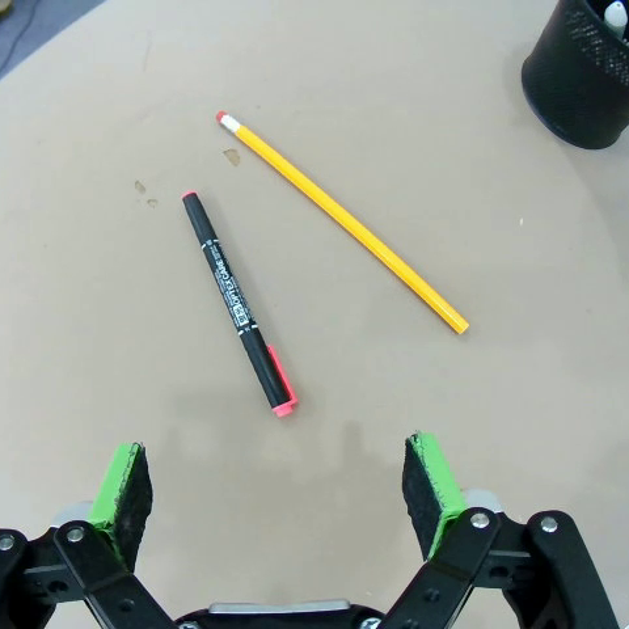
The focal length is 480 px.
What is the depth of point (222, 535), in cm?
24.4
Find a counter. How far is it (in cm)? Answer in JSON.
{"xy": [39, 329], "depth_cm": 27.5}
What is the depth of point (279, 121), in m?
0.27
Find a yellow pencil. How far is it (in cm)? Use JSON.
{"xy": [346, 223], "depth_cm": 24.8}
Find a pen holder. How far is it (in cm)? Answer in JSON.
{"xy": [600, 81], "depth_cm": 17.5}
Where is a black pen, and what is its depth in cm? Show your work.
Pixel: (236, 305)
Edge pixels: (187, 193), (288, 414)
Size in pixels = √((288 − 187)² + (414 − 193)²) = 243 px
Actual size ≈ 13.3 cm
Distance = focal length × actual size / size in pixels = 480 × 13.3 / 243 = 26.3 cm
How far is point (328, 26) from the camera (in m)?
0.27
